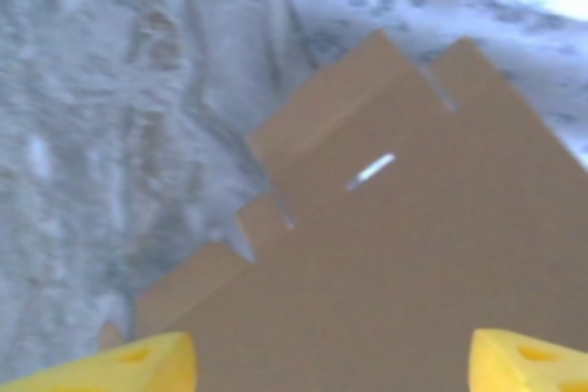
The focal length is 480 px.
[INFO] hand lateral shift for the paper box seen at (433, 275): right 6.9cm
